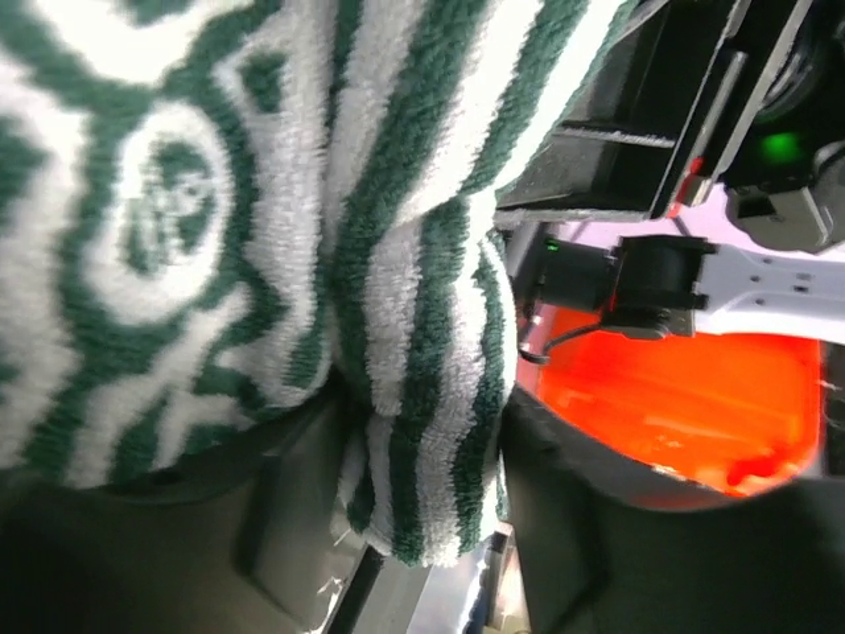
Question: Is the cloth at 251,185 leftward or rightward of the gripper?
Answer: left

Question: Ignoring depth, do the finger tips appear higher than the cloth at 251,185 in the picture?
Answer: no

